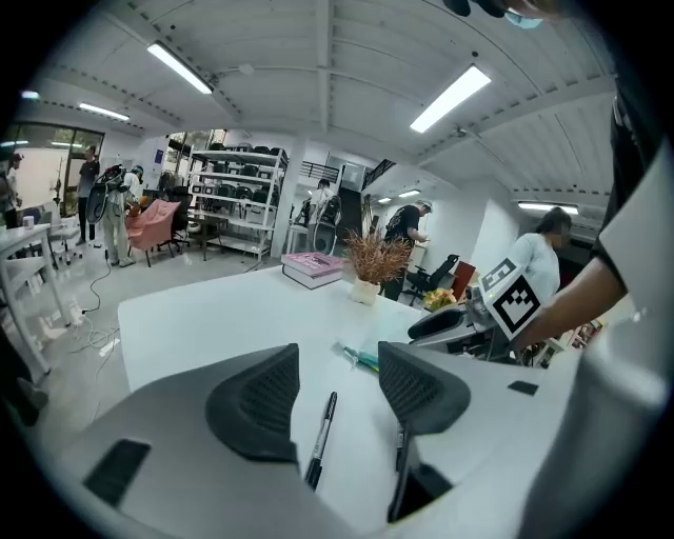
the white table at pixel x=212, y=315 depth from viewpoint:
0.28 meters
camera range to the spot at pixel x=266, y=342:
0.27 meters
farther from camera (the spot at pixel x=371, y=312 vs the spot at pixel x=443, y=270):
the spot at pixel x=443, y=270
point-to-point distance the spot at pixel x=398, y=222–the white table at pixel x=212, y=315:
1.68 meters
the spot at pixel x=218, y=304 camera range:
0.32 meters
